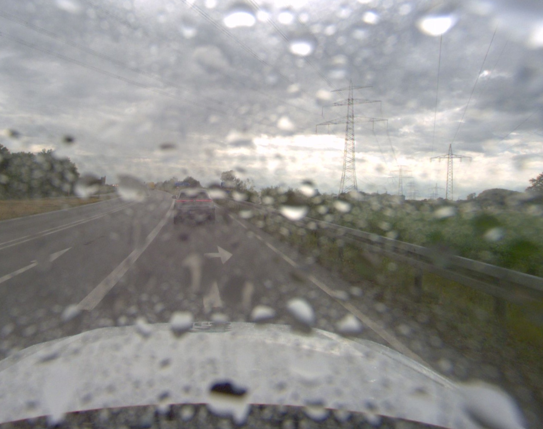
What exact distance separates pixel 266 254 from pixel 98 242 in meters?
4.93

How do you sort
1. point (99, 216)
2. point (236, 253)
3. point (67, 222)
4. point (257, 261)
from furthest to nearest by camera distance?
point (99, 216) → point (67, 222) → point (236, 253) → point (257, 261)

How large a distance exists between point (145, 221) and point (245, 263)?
33.4 ft

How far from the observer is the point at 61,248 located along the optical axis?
27.2 feet

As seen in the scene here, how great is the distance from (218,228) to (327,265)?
7.08 meters

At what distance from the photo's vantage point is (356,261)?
793cm

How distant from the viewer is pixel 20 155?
63271mm

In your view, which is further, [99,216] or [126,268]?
[99,216]

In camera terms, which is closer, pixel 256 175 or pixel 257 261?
pixel 257 261

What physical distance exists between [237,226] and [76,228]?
6.37 metres

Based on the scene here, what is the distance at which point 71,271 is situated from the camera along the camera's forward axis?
19.7ft

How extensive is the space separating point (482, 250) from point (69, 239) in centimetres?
2726

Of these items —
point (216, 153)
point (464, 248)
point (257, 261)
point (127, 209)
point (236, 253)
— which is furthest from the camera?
point (216, 153)

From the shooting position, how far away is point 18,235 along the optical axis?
34.1 ft

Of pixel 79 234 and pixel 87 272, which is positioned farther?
pixel 79 234

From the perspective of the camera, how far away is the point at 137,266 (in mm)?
6632

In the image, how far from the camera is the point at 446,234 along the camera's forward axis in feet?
115

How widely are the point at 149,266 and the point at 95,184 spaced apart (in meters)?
44.6

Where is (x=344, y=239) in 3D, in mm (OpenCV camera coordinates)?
(1368, 465, 7690)

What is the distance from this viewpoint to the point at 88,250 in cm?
819

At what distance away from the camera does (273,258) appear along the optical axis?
25.7ft

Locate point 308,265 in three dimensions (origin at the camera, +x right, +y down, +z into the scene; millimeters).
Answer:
(616, 944, 7175)

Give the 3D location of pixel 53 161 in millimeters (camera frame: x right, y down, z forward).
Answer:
(-47006, -11096, 68186)
